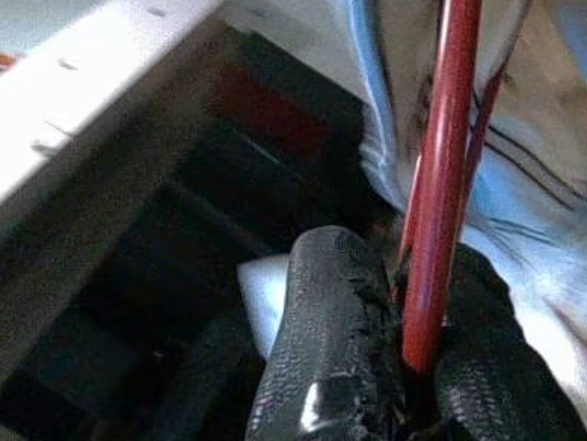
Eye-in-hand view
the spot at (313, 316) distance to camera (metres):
0.068
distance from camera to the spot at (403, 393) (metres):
0.060
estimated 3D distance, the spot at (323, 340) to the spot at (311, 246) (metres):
0.019
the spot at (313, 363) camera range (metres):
0.062
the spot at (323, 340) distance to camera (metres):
0.064
